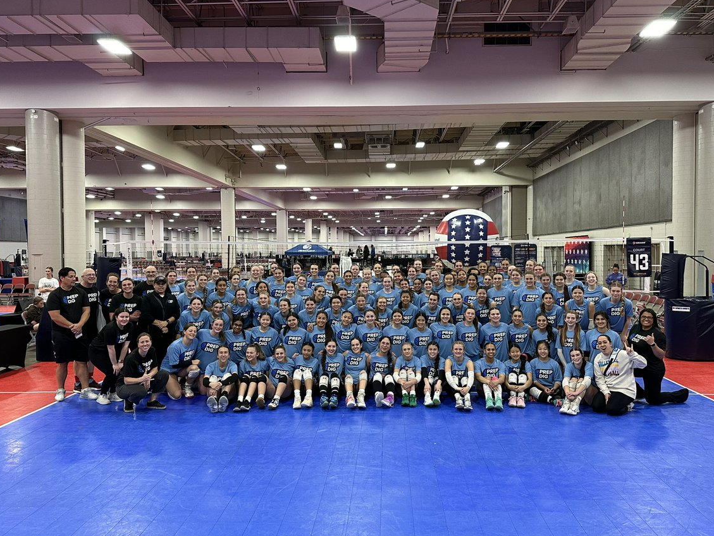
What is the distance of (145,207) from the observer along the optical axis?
29.8m

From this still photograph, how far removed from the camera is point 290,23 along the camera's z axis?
10642 millimetres

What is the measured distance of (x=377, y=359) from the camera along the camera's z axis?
7.32 metres

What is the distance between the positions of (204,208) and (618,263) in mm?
24244

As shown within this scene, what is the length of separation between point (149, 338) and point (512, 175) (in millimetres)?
20739

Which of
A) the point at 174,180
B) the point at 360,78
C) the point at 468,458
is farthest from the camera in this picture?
the point at 174,180

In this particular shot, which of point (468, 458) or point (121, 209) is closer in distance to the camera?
point (468, 458)

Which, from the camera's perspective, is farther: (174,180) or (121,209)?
(121,209)

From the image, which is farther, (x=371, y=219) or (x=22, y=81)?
(x=371, y=219)

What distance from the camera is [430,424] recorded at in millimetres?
6163

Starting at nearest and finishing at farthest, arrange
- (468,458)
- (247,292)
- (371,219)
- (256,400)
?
(468,458), (256,400), (247,292), (371,219)

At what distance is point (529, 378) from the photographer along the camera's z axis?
7028 mm

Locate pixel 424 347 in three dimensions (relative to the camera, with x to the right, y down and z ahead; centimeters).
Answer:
(110, 131, 747)

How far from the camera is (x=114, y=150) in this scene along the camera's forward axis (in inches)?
773

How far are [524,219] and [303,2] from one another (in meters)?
18.0

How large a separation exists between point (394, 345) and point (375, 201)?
24.3m

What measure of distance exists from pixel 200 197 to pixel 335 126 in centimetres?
1809

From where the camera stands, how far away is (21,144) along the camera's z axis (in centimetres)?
1834

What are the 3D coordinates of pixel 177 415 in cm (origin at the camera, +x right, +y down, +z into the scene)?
(-260, 214, 666)

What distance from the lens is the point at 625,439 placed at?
564cm

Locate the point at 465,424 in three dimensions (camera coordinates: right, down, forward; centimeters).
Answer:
(147, 212, 613)

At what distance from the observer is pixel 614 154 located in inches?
621

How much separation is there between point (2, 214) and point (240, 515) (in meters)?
35.5
